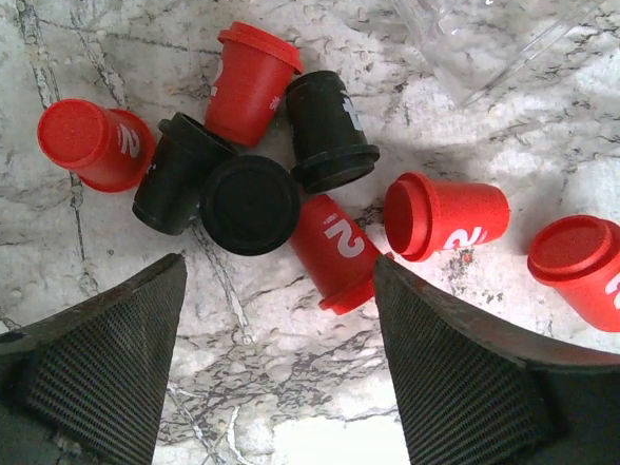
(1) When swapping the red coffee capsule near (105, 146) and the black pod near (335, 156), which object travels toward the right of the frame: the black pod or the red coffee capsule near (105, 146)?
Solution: The red coffee capsule
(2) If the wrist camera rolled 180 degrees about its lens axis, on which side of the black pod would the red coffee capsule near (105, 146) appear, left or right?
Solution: Right
